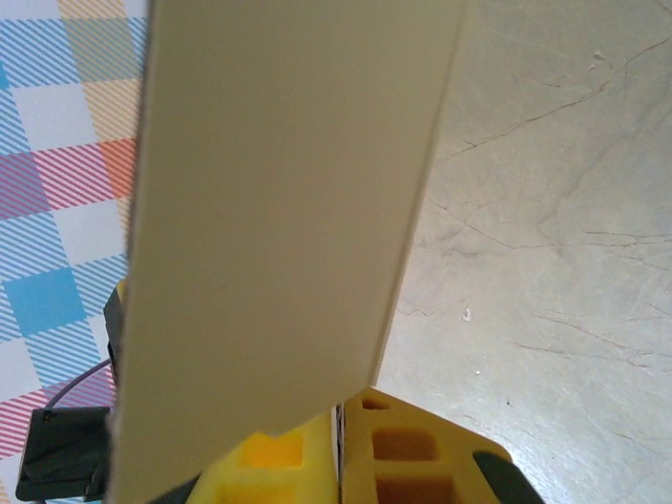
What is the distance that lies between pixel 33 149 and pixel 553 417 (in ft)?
2.303

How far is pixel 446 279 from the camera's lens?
0.236 meters

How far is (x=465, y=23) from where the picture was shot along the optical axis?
0.179m

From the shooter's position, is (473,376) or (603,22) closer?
(603,22)

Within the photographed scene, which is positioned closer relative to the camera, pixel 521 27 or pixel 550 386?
pixel 521 27

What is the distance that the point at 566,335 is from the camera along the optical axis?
176 millimetres

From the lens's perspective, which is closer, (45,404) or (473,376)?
(473,376)

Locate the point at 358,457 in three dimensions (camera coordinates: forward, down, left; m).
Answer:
(0.062, 0.031, -0.004)

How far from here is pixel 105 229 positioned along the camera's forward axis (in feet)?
2.107

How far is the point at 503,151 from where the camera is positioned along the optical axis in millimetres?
180

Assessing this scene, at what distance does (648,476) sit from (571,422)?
0.102 ft

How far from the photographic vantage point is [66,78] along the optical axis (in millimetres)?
598

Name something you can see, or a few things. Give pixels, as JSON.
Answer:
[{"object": "pale cardboard", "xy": [273, 210]}]

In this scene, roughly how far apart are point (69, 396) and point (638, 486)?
72.1 centimetres

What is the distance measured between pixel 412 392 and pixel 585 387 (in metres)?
0.146

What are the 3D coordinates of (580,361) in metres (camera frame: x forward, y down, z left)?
(0.173, 0.046, -0.106)

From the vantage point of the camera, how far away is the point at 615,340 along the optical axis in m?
0.157

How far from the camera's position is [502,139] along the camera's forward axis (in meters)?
0.178
